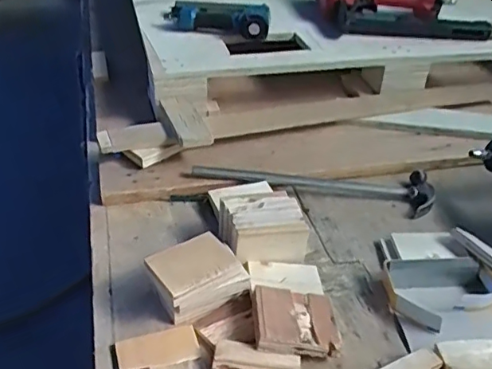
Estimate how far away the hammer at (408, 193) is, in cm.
82.9
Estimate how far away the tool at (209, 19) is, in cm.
105.4
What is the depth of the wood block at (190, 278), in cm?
64.9
